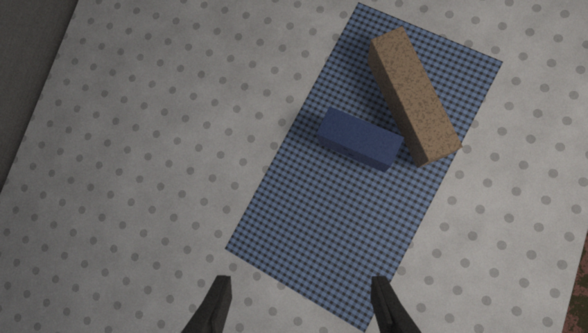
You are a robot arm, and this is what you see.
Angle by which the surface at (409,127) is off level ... 89°
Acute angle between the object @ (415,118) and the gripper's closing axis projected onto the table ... 68°
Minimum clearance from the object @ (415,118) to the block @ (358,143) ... 0.013 m
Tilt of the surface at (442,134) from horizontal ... 0°
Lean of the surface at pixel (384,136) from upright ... 90°
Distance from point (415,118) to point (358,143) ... 0.070 m
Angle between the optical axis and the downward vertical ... 11°
